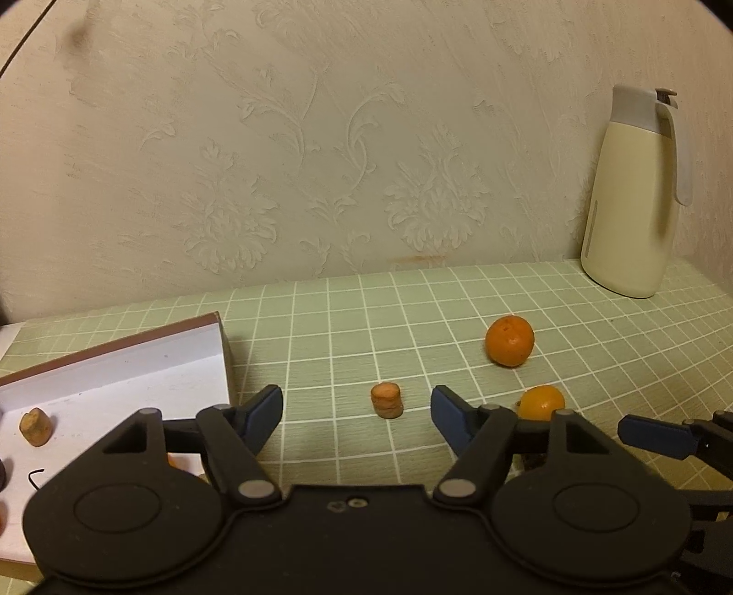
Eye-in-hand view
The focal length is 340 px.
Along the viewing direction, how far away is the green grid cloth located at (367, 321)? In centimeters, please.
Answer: 33.8 cm or so.
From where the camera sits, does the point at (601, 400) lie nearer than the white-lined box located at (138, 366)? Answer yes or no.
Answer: yes
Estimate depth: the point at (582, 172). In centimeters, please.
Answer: About 38.5 cm from the camera.
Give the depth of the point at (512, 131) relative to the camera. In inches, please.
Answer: Roughly 13.9 in.
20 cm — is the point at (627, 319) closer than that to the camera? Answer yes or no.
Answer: no
